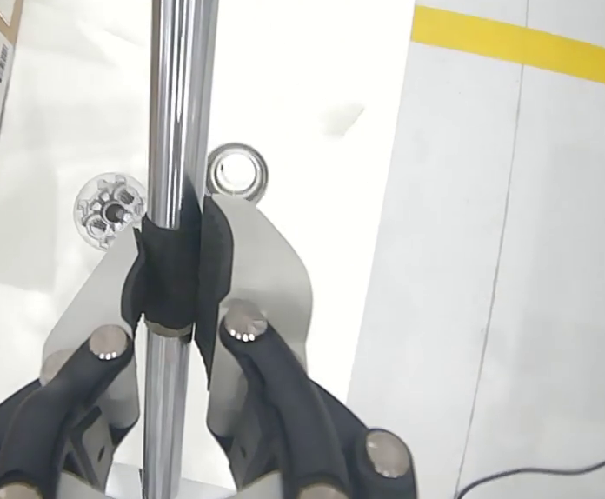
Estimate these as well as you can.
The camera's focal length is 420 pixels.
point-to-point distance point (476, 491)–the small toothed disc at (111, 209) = 104 centimetres
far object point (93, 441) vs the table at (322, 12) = the table at (322, 12)
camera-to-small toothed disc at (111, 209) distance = 28 centimetres
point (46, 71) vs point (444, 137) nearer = point (46, 71)
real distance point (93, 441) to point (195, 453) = 31 centimetres
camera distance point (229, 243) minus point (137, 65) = -23 centimetres
